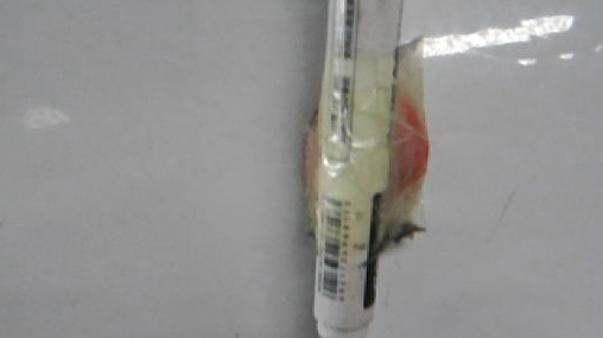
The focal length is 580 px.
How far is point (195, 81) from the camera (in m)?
0.143
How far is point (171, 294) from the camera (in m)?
0.157
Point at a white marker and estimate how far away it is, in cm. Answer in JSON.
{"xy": [356, 106], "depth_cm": 12.1}
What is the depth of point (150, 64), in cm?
14.2
